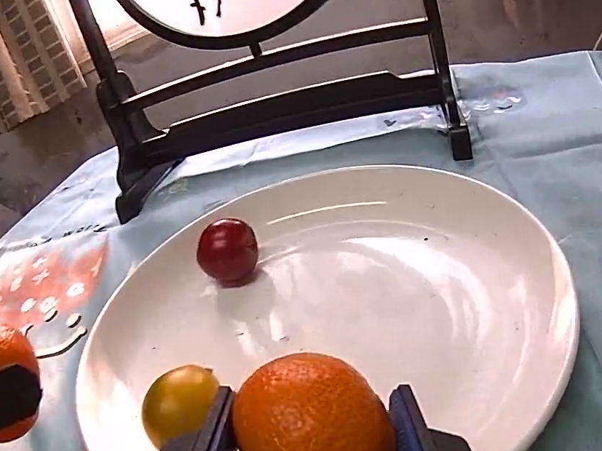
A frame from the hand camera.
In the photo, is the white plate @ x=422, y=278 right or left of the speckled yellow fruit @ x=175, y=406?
right
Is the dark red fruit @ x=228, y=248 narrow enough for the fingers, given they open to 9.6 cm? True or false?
true
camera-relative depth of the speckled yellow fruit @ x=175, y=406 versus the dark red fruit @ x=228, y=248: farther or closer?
closer
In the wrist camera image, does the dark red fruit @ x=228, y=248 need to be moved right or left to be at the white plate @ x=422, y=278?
right
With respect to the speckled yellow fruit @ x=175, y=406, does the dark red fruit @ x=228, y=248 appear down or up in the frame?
up
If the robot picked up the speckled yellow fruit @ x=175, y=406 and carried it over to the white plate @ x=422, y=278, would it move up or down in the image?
up
